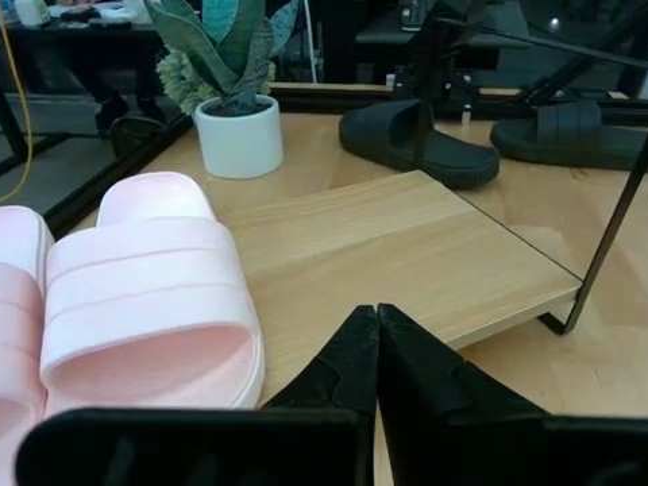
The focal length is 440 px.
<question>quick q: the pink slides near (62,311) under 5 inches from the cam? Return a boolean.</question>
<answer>False</answer>
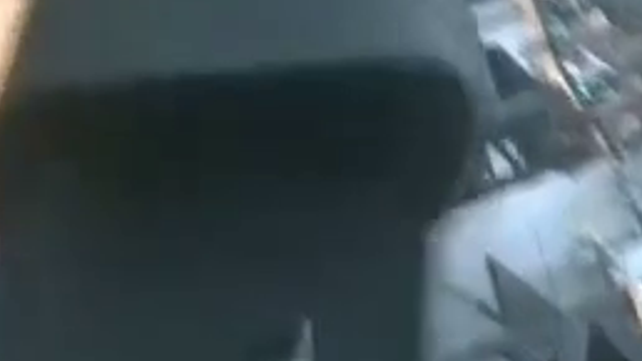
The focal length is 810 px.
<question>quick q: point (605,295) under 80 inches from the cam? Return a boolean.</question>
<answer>False</answer>
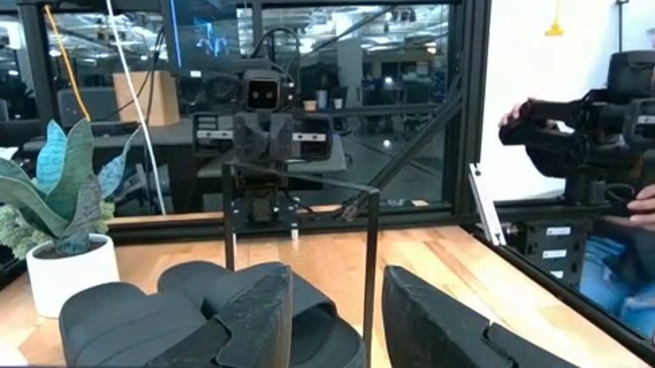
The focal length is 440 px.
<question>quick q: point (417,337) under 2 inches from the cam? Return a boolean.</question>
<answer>False</answer>
